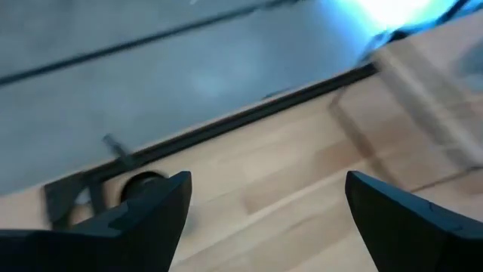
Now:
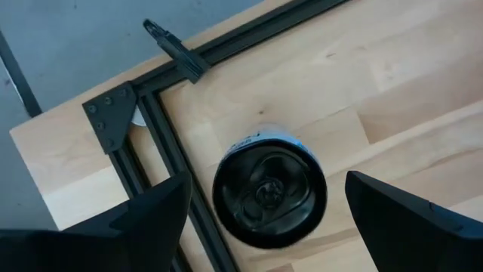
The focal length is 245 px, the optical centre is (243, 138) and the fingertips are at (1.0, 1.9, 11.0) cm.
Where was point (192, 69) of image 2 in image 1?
[129, 164]
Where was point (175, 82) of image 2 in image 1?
[116, 174]
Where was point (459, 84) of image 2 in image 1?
[298, 175]
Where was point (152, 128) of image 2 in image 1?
[91, 204]
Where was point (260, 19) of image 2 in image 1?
[178, 137]
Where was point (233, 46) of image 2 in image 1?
[158, 153]
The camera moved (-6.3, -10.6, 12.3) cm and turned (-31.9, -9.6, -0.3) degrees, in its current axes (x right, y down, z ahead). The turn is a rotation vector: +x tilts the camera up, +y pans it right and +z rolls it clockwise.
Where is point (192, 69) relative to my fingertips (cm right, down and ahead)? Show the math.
Match in image 1: (129, 164)
Lens distortion: small
With the camera's turn undone = (129, 164) rotated by (31.9, 9.6, 0.3) degrees = (168, 21)
Shift in y = 21 - 69 = -48 px
Pixels from centre = 21 - 138 = -117 px
Depth = (focal length × move down - pixels from centre × move ahead) / shift = (245 × (-10.6) - (-117) × 12.3) / (-48) = (-2597 - (-1439.1)) / (-48) = -1157.9 / (-48) = 24.1 cm
Right of the camera = (x - centre x) × depth / focal length = (192 - 243) × 24.1 / 245 = -5.0 cm
Down from the camera = (y - centre y) × depth / focal length = (69 - 138) × 24.1 / 245 = -6.8 cm
From the fingertips = (right, down, depth) - fingertips = (-5.0, -6.8, 24.1) - (1.0, 1.9, 11.0) = (-6.0, -8.7, 13.1) cm
Between the fingers? no
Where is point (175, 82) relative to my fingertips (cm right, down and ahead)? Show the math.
Match in image 1: (116, 174)
Lens distortion: small
With the camera's turn undone = (116, 174) rotated by (31.9, 9.6, 0.3) degrees = (158, 33)
Shift in y = 33 - 82 = -49 px
Pixels from centre = 33 - 138 = -105 px
Depth = (focal length × move down - pixels from centre × move ahead) / shift = (245 × (-10.6) - (-105) × 12.3) / (-49) = (-2597 - (-1291.5)) / (-49) = -1305.5 / (-49) = 26.6 cm
Right of the camera = (x - centre x) × depth / focal length = (175 - 243) × 26.6 / 245 = -7.4 cm
Down from the camera = (y - centre y) × depth / focal length = (82 - 138) × 26.6 / 245 = -6.1 cm
From the fingertips = (right, down, depth) - fingertips = (-7.4, -6.1, 26.6) - (1.0, 1.9, 11.0) = (-8.4, -8.0, 15.6) cm
Between the fingers? no
